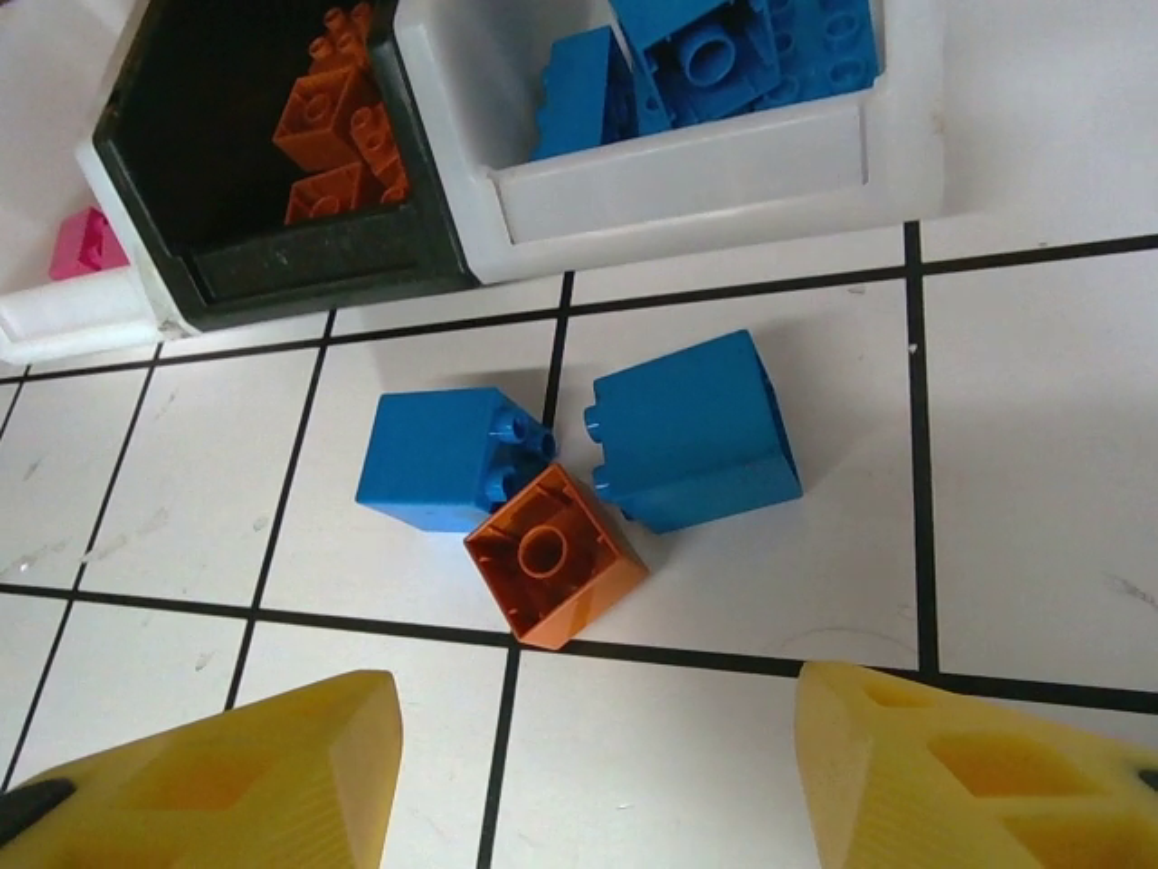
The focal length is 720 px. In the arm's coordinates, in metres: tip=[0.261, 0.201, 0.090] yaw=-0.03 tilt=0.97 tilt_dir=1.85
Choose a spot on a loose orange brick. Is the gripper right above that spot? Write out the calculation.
Loose orange brick: at (550, 554)
Where the gripper would land: (744, 735)
Offset right in the picture ≈ -0.039 m
Offset up in the picture ≈ 0.042 m
Picture right, in the arm's axes = (cos(yaw), sin(yaw)) = (cos(-0.03), sin(-0.03)) = (1.000, -0.030)
Picture up, in the arm's axes = (-sin(yaw), cos(yaw)) = (0.030, 1.000)
Move = offset right × picture right + offset up × picture up = -0.039 × (1.000, -0.030) + 0.042 × (0.030, 1.000) = (-0.038, 0.043) m
New position = tip + move = (0.261, 0.201) + (-0.038, 0.043) = (0.223, 0.244) m
Distance to move = √((-0.038)² + 0.043²) = 0.057 m
Lined up (within 0.02 m)? 0.057 ≥ 0.02, so no
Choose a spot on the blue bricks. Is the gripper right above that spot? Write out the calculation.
Blue bricks: at (722, 57)
Where the gripper would land: (744, 735)
Offset right in the picture ≈ 0.024 m (measured in the arm's xy plane; from this camera angle, the point appears left of the landing spot)
Offset up in the picture ≈ 0.155 m
Picture right, in the arm's axes = (cos(yaw), sin(yaw)) = (cos(-0.03), sin(-0.03)) = (1.000, -0.030)
Picture up, in the arm's axes = (-sin(yaw), cos(yaw)) = (0.030, 1.000)
Move = offset right × picture right + offset up × picture up = 0.024 × (1.000, -0.030) + 0.155 × (0.030, 1.000) = (0.029, 0.154) m
New position = tip + move = (0.261, 0.201) + (0.029, 0.154) = (0.290, 0.355) m
Distance to move = √(0.029² + 0.154²) = 0.157 m
Lined up (within 0.02 m)? 0.157 ≥ 0.02, so no
